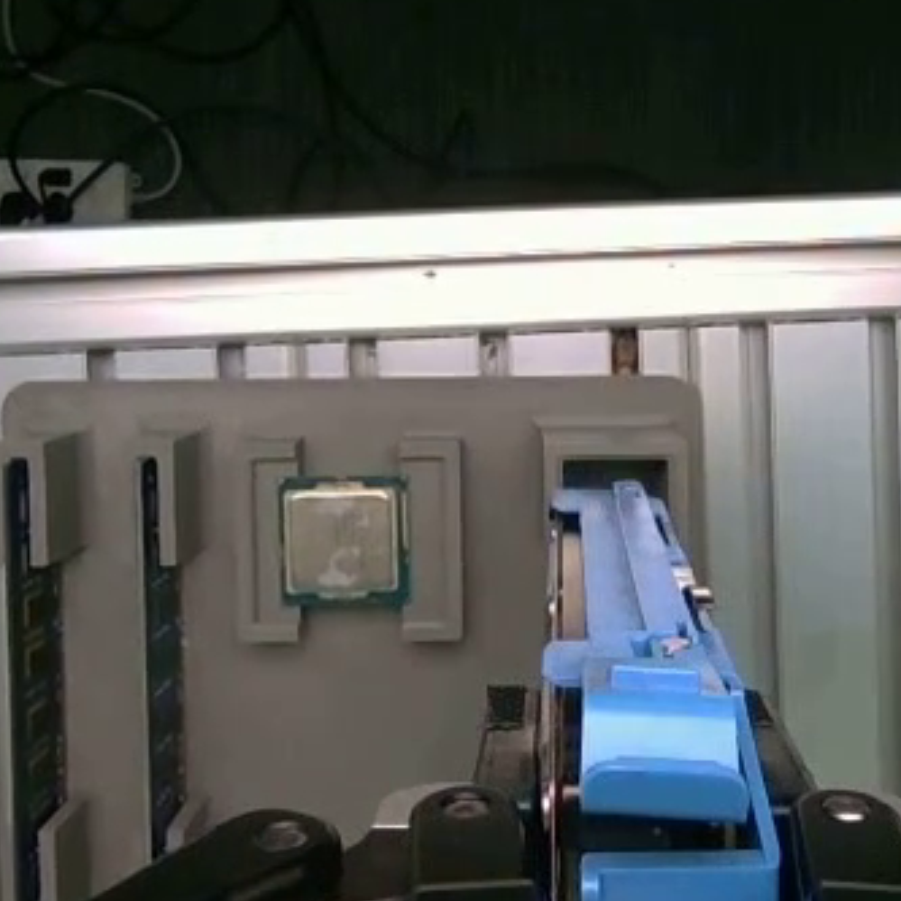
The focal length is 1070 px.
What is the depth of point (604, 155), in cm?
116.2
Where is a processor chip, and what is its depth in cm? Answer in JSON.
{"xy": [342, 528], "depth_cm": 30.8}
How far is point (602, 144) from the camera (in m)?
1.161
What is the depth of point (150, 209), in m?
1.155
